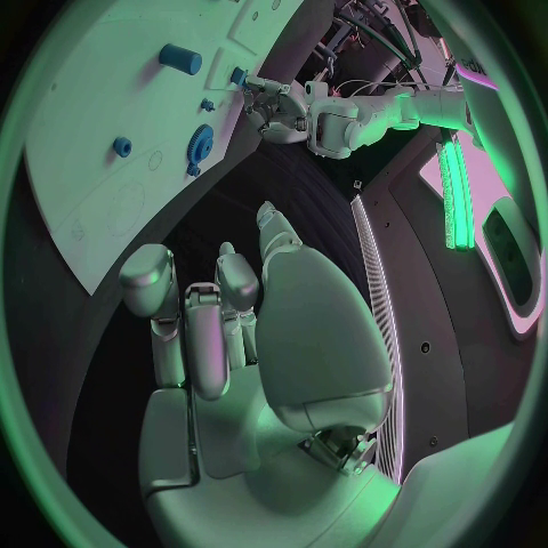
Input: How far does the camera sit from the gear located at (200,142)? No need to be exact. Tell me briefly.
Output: The camera is separated from the gear located at (200,142) by 20 centimetres.
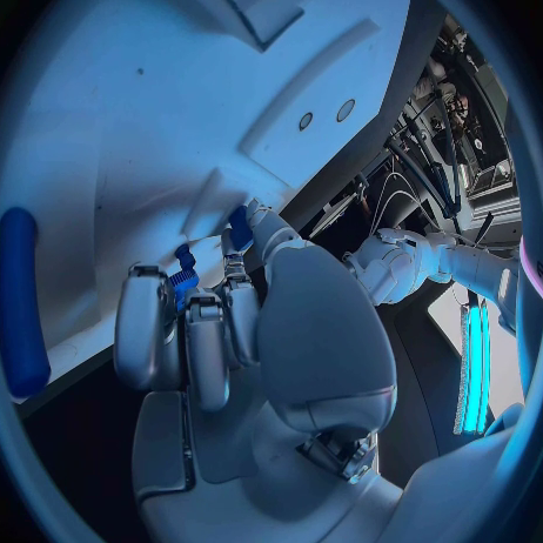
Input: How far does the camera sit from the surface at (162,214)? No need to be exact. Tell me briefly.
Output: The camera is separated from the surface at (162,214) by 8 centimetres.
